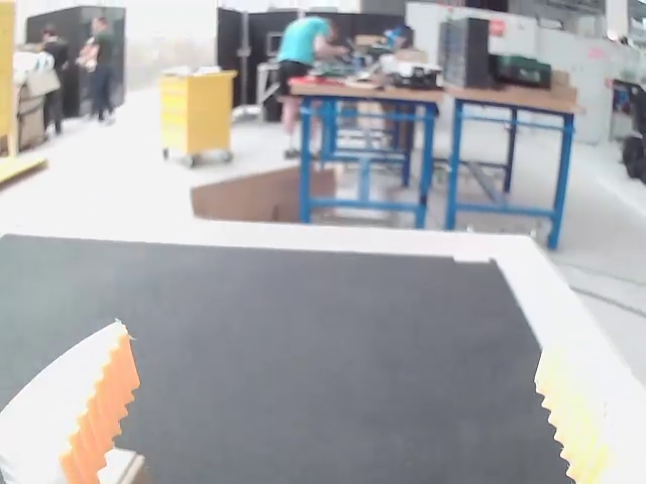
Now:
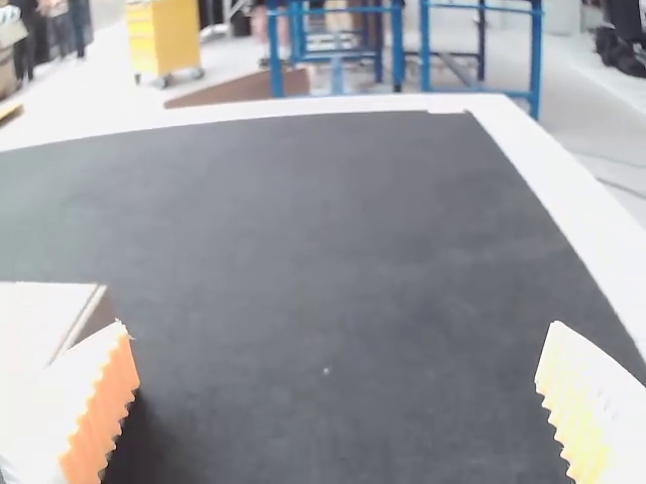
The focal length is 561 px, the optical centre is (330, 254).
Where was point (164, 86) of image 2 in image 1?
[191, 165]
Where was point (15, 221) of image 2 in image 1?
[38, 324]
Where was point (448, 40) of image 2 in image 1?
[478, 147]
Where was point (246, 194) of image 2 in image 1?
[269, 341]
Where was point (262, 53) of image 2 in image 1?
[292, 143]
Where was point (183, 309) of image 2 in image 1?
[202, 461]
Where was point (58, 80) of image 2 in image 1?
[85, 137]
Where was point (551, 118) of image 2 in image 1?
[571, 235]
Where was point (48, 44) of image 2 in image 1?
[79, 99]
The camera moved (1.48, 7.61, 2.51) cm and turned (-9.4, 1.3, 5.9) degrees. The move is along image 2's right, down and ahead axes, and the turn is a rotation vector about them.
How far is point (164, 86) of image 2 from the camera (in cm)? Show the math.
Match in image 1: (191, 165)
Lens distortion: too large to triangulate
Estimated depth ≈ 489.9 cm
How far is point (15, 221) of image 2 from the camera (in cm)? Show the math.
Match in image 1: (38, 324)
Lens distortion: too large to triangulate
Estimated depth ≈ 64.5 cm
